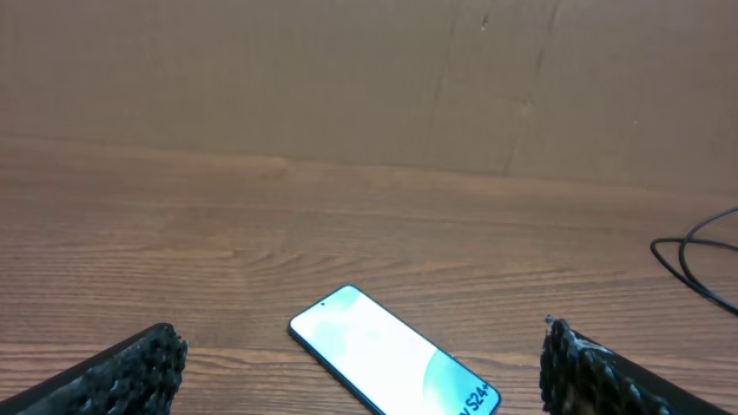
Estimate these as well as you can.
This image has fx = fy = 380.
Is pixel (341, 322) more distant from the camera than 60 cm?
No
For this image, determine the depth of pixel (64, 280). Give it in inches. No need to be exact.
The camera sees pixel (64, 280) at a depth of 13 in.
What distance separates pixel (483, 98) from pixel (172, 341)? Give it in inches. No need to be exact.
Pixel (483, 98) and pixel (172, 341) are 23 in apart.
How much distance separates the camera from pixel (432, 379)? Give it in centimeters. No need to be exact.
Pixel (432, 379) is at a depth of 28 cm.
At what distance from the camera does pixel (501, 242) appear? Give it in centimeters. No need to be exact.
Along the camera's viewing axis, pixel (501, 242) is 47 cm out.
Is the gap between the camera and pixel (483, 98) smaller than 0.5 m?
No
